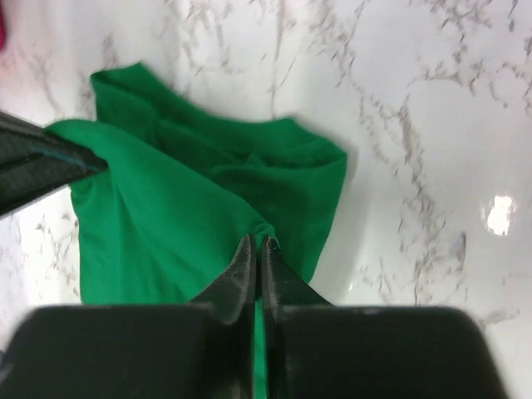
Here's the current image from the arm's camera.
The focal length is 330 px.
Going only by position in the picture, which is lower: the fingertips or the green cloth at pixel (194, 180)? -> the fingertips
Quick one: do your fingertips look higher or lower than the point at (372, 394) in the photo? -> higher
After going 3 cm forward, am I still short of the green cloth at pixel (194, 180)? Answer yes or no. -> yes
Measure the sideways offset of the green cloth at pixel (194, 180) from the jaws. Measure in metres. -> left 0.035
